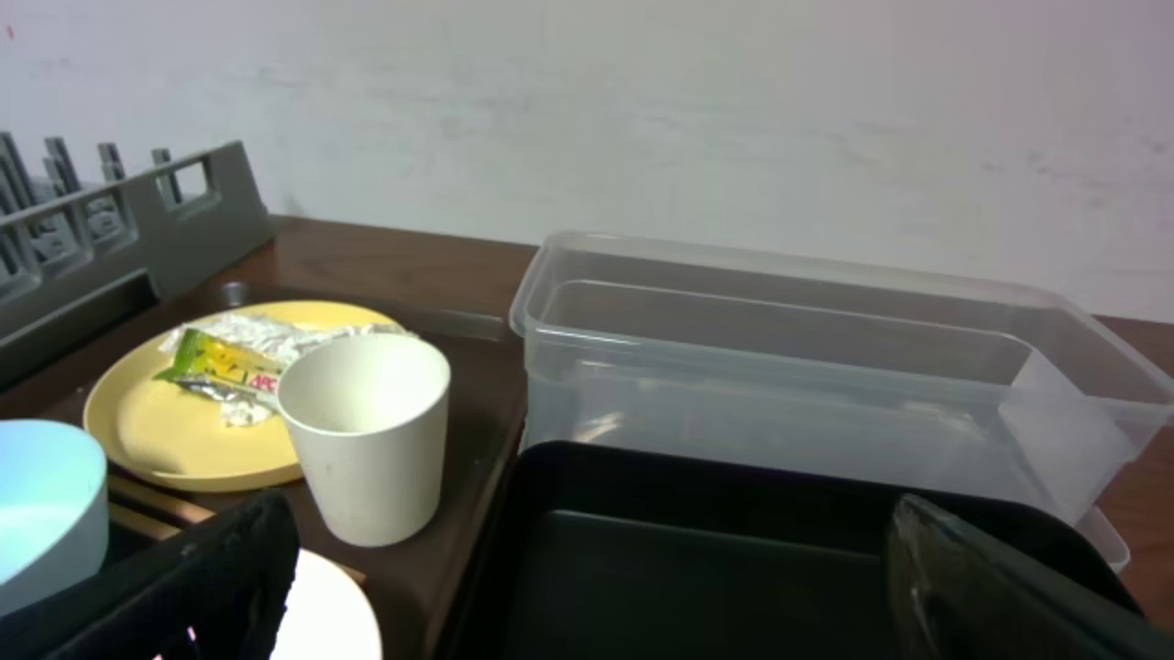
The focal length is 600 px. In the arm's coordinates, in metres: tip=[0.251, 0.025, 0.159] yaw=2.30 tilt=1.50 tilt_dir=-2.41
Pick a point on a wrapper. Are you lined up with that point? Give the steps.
Wrapper: at (232, 358)
Going straight down, the gripper lands: below the picture
Gap right in the picture ≈ -0.219 m
Gap up in the picture ≈ 0.249 m
Picture right, in the arm's axes = (cos(yaw), sin(yaw)) = (cos(2.30), sin(2.30)) = (-0.666, 0.746)
Picture up, in the arm's axes = (-sin(yaw), cos(yaw)) = (-0.746, -0.666)
Move = gap right · picture right + gap up · picture up = -0.219 · (-0.666, 0.746) + 0.249 · (-0.746, -0.666) = (-0.040, -0.329) m
Goal = tip + move = (0.251, 0.025) + (-0.040, -0.329) = (0.211, -0.304) m
Length of the move = √((-0.040)² + (-0.329)²) = 0.331 m
Lined up (within 0.02 m)? 0.331 ≥ 0.02, so no
